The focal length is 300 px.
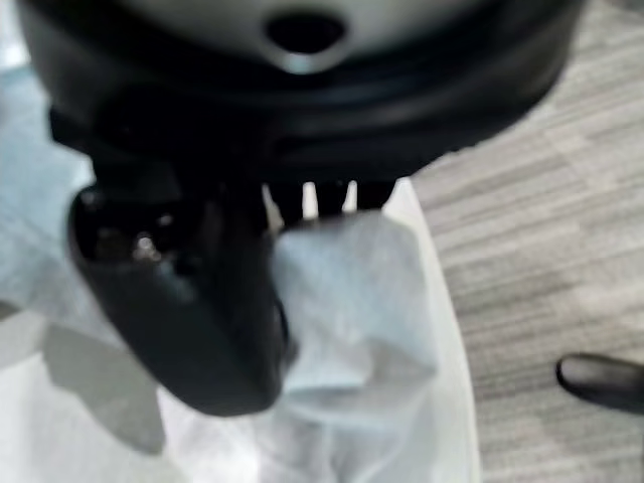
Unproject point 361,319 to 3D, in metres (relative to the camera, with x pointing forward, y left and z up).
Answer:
(0.103, -0.014, -0.023)

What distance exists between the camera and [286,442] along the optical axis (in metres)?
0.12

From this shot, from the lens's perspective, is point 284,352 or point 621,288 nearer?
point 284,352

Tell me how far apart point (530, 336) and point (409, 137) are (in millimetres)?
592

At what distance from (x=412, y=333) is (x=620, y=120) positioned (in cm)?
80.8

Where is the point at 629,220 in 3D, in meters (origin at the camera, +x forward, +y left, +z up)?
(0.524, -0.536, 0.054)

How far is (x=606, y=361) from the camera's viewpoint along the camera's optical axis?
18.06 inches

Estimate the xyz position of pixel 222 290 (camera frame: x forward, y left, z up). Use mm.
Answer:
(58, 19, -7)

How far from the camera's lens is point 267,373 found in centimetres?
8.2

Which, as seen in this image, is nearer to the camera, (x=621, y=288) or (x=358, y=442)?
(x=358, y=442)

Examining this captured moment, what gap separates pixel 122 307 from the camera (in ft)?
0.18

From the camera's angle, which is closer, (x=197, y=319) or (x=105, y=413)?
(x=197, y=319)

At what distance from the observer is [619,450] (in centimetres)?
41.2

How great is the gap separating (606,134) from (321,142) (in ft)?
2.68

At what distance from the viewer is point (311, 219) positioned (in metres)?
0.11

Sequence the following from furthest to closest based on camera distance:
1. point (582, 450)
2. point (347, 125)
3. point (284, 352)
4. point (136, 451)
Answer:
point (582, 450), point (136, 451), point (284, 352), point (347, 125)

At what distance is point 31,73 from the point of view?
0.18 meters

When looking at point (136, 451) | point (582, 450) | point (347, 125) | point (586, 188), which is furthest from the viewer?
point (586, 188)

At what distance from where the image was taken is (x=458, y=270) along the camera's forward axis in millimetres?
605

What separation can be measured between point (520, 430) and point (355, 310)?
534mm

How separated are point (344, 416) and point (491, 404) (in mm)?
503

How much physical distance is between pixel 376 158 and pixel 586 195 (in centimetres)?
71.0

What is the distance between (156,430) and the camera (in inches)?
6.71
